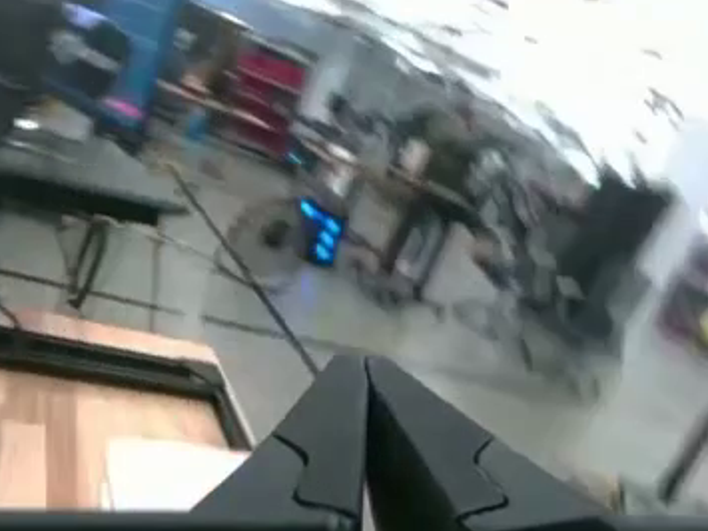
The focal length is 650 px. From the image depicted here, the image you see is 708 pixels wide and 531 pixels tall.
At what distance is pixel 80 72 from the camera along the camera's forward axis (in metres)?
0.551

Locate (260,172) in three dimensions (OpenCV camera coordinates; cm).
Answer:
(-73.9, -72.2, 502.7)

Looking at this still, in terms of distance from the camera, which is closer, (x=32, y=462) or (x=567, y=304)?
(x=32, y=462)

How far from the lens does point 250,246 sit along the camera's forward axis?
4345 millimetres

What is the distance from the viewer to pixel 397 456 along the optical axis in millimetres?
79

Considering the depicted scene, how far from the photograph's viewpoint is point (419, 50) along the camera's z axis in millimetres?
4849

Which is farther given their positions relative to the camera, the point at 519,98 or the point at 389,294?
the point at 389,294

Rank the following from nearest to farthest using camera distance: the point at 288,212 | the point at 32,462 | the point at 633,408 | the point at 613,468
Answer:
the point at 32,462
the point at 613,468
the point at 288,212
the point at 633,408

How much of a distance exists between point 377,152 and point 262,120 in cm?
92.1

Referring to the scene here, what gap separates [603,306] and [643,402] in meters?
0.764

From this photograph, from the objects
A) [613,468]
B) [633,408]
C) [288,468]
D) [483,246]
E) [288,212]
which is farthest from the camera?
[483,246]

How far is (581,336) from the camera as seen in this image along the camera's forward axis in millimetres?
5278

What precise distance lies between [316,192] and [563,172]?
1863 mm

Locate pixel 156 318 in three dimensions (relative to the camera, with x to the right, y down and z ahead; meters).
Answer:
(-0.985, 0.263, 3.157)

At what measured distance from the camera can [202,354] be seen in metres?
0.987

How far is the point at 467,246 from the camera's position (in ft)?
17.358

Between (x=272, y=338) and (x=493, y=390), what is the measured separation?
161.6 centimetres

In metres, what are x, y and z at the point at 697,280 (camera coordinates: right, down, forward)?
(2.413, 0.107, 4.773)

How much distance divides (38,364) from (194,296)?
292.7 cm

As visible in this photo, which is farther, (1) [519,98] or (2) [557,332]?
(2) [557,332]

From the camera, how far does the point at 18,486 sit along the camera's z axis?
0.587m

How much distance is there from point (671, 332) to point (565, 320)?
0.744m

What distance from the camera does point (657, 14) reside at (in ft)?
14.777
